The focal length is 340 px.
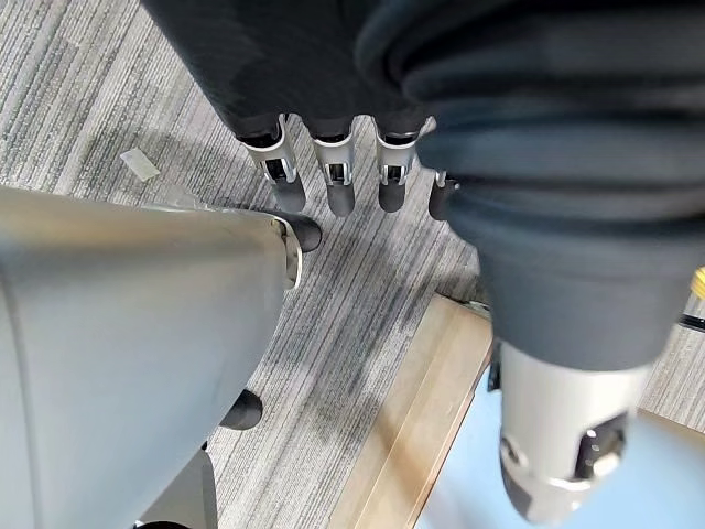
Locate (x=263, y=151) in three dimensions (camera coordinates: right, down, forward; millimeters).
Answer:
(-36, -50, 131)

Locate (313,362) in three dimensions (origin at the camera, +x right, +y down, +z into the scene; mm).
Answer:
(-76, 126, 558)

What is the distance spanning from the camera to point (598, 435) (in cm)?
6.2

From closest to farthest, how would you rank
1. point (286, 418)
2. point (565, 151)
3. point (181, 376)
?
point (565, 151)
point (181, 376)
point (286, 418)

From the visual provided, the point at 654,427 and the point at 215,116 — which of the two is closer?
the point at 654,427

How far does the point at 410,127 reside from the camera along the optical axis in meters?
0.116

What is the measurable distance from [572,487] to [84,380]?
9.9cm

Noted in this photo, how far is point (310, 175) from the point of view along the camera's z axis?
1.676 ft

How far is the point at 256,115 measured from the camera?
9.4 cm

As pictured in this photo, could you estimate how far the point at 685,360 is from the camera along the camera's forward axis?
755 mm

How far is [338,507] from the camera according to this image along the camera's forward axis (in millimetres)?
608

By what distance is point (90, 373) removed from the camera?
0.069m

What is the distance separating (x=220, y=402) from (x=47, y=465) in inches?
2.40

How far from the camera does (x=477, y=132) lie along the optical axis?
52mm

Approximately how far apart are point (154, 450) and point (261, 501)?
1.933 feet

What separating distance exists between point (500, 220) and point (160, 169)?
54.3 centimetres

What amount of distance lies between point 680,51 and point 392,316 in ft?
1.851

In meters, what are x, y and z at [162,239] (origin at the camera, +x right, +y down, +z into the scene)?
(-0.054, -0.012, 0.095)

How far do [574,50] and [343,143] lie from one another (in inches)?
4.38

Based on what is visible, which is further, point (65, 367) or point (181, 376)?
point (181, 376)

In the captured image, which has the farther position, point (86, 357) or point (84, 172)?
point (84, 172)

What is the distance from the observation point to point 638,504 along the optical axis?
25.6 cm

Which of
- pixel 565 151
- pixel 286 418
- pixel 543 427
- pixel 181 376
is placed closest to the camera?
pixel 565 151
